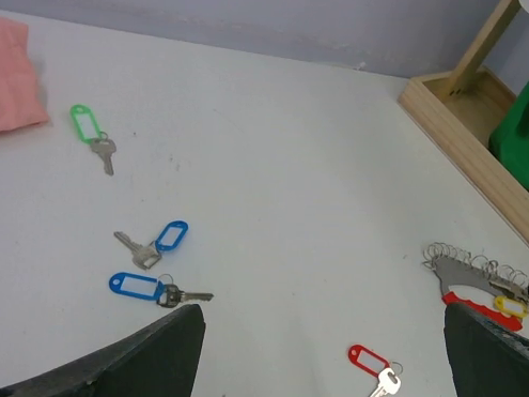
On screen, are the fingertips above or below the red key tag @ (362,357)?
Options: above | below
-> above
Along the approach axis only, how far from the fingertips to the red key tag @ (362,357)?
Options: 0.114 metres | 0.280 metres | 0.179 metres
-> 0.114 metres
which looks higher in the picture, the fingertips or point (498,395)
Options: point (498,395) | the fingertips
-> the fingertips
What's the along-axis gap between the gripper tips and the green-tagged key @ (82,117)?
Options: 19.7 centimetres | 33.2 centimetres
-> 33.2 centimetres
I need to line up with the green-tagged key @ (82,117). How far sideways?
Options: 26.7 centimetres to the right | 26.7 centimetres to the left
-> 26.7 centimetres to the left
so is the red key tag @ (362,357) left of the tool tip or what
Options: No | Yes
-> No
